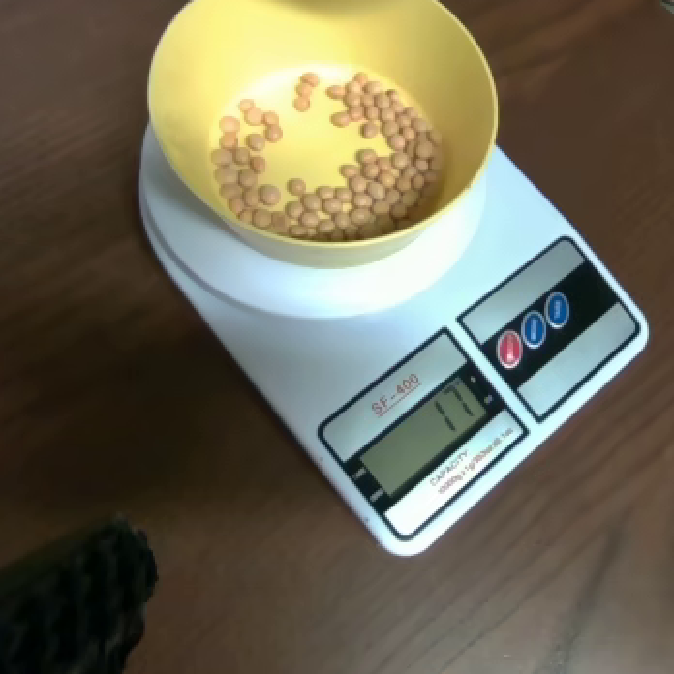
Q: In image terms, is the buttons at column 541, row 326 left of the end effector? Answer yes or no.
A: No.
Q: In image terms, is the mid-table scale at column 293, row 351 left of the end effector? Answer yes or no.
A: Yes.
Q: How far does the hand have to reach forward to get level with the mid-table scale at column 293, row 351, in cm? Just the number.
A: 14.8
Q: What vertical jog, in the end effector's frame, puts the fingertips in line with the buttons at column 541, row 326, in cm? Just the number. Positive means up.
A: -4.5
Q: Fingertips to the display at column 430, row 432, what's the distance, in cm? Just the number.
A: 15.4
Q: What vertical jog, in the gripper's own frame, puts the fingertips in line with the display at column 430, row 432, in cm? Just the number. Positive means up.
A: -7.3
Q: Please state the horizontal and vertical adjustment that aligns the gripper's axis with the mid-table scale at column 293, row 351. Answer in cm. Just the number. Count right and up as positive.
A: [-5.4, -4.4]
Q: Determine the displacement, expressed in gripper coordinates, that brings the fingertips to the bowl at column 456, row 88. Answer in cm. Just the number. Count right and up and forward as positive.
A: [1.0, 5.0, 19.2]
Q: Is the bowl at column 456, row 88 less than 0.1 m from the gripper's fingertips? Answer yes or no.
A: No.
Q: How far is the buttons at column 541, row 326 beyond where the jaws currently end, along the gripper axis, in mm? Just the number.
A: 174
